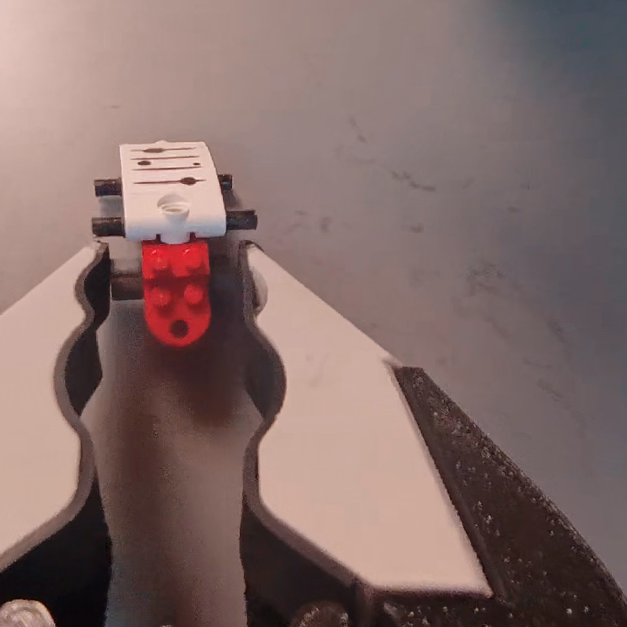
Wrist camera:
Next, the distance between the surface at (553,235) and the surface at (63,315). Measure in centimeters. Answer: My estimate is 15.2 cm.
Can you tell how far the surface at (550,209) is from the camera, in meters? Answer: It's roughly 0.198 m from the lens.
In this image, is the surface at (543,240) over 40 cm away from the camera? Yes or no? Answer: no
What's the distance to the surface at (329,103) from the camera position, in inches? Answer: Somewhere near 7.4 in.
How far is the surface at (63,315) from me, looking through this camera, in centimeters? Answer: About 10.0 cm.
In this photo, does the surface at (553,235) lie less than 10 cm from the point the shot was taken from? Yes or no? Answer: no
